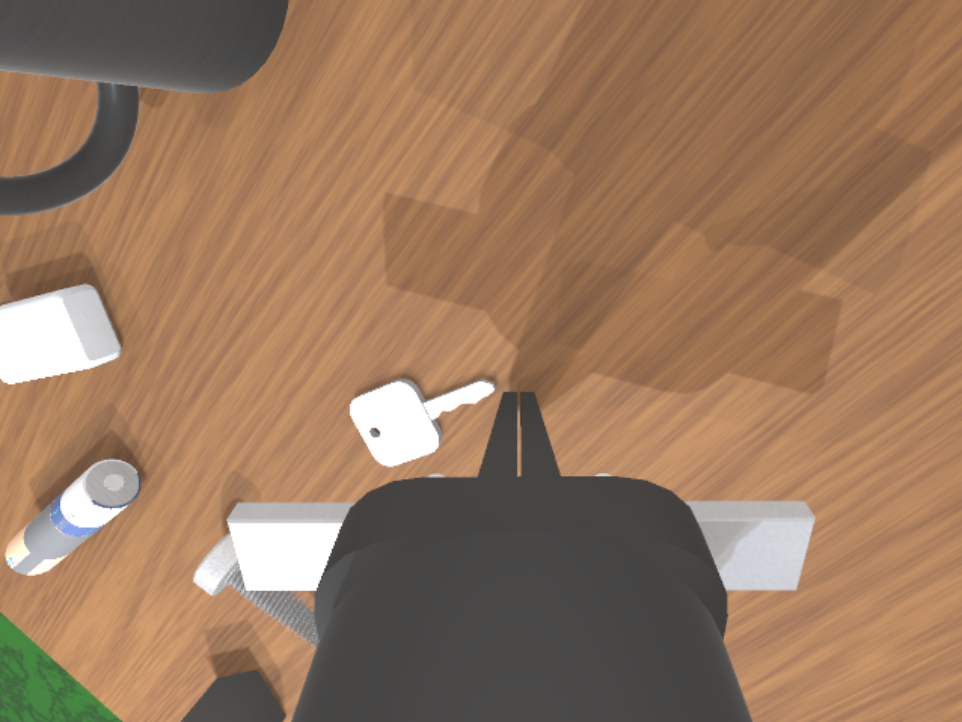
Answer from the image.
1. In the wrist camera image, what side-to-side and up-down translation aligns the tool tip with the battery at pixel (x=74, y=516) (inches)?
Left by 6.8 inches; down by 2.5 inches.
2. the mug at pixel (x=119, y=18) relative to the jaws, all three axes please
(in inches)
Left by 3.4 inches; up by 4.2 inches; back by 0.6 inches.
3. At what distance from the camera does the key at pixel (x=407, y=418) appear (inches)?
About 7.4 inches.
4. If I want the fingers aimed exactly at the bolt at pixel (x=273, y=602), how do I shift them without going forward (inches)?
Left by 3.7 inches; down by 3.5 inches.
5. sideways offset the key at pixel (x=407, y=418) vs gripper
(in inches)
Left by 1.5 inches.
